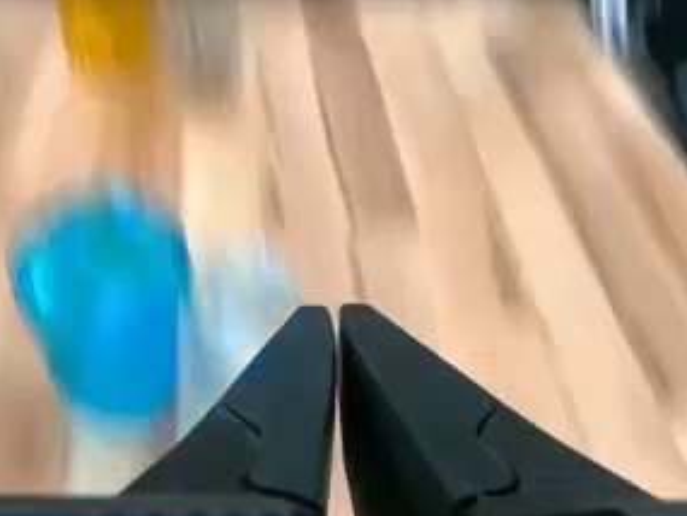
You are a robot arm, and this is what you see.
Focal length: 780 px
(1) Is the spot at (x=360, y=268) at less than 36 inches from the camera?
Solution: yes
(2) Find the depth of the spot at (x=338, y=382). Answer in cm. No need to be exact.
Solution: about 9 centimetres
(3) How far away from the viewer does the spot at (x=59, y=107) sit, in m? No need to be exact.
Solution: about 0.49 metres
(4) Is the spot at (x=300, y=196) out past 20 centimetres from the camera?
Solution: yes
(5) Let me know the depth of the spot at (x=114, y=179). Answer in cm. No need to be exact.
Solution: about 45 centimetres
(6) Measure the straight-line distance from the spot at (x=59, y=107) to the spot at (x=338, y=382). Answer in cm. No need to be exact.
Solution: about 46 centimetres
